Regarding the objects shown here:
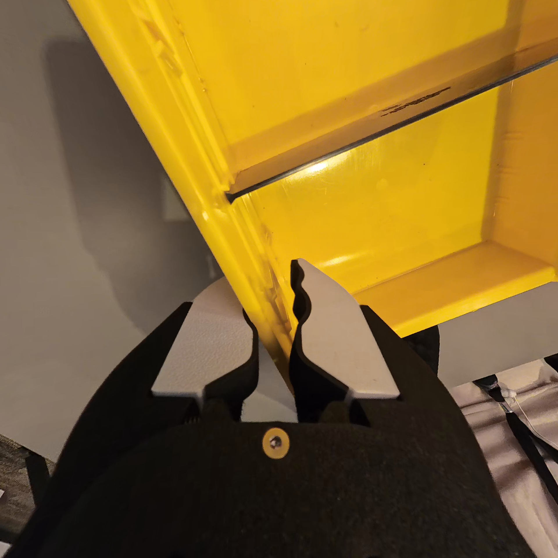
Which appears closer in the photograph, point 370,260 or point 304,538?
point 304,538

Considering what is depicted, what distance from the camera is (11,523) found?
1757mm

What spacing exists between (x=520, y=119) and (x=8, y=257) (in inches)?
13.88

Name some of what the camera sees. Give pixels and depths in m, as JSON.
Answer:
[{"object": "yellow plastic bin", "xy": [362, 211], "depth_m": 0.176}, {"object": "thin dark divider", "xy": [392, 121], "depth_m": 0.108}]

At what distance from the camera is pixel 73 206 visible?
14.7 cm

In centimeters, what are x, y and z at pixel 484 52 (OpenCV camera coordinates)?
(12.1, -13.3, 13.8)

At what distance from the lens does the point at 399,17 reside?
125mm

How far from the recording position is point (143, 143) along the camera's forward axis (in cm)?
13.7

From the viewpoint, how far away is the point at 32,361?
7.75 inches

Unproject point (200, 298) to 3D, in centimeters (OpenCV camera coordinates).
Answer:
(-3.2, 0.8, 9.6)

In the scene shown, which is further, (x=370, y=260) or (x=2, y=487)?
(x=2, y=487)

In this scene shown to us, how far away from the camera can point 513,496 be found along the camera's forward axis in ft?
0.956

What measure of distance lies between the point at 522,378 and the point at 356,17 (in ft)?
1.635

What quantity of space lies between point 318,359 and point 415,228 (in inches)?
6.57

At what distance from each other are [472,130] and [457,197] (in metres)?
0.044

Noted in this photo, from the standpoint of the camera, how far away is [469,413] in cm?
35.6

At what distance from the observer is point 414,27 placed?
0.128 metres

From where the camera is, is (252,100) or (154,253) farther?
(154,253)
